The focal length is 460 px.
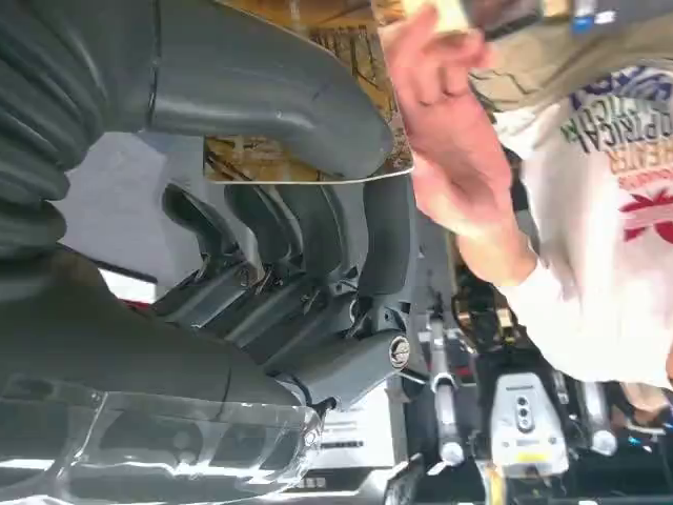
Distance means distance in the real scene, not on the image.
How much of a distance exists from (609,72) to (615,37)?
0.218 feet

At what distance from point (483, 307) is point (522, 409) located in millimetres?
446

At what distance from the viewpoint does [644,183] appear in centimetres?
68.1

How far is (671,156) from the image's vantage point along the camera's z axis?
26.85 inches

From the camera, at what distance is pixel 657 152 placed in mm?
689

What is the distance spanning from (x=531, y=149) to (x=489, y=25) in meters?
0.416

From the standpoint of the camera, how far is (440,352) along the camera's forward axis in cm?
193.8

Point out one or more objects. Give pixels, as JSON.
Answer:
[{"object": "thin yellow-brown patterned card", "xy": [292, 158]}]

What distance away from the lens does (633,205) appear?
677mm

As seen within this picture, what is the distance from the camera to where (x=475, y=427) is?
184.1 cm

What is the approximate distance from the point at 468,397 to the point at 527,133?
4.444 feet

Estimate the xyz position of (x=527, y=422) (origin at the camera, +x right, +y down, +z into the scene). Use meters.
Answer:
(0.743, 0.662, 1.696)

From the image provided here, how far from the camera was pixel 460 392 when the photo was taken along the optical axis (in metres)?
1.892

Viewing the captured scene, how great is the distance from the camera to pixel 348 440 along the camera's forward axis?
5978mm

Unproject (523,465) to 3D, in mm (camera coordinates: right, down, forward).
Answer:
(728, 832, 1698)
